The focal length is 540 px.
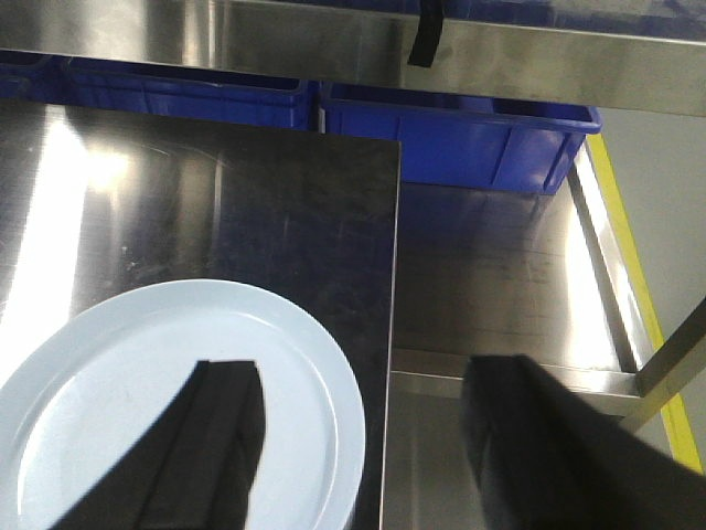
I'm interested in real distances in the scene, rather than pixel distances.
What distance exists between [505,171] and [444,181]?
118 millimetres

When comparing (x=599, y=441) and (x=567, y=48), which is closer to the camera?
(x=599, y=441)

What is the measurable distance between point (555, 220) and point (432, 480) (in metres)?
0.55

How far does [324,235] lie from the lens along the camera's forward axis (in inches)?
15.34

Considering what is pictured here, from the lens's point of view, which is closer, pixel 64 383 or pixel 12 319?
pixel 64 383

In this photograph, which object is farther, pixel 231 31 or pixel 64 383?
pixel 231 31

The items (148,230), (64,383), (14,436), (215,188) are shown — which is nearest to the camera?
(14,436)

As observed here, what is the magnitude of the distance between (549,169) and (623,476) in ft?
3.45

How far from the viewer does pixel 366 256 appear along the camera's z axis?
1.241 ft

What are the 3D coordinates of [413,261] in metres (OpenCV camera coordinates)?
(0.100, 0.019, 0.966)

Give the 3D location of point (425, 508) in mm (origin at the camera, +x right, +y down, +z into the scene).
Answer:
(126, 472, 1018)

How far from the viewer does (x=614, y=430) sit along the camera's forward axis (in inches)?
3.29

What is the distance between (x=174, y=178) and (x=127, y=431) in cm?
20.4

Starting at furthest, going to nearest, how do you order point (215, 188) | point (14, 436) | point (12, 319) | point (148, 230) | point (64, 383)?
point (215, 188) > point (148, 230) > point (12, 319) > point (64, 383) > point (14, 436)

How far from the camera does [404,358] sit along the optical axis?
796 millimetres

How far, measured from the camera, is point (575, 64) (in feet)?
1.38

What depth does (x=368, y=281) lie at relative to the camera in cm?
36.4

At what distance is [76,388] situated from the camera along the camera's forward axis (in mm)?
293

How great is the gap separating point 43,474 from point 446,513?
2.924ft

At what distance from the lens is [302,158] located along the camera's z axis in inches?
17.62

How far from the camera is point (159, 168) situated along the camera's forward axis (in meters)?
0.43

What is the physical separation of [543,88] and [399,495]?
0.84 metres

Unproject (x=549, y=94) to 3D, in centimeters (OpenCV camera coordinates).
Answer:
(15.3, -12.4, 43.8)
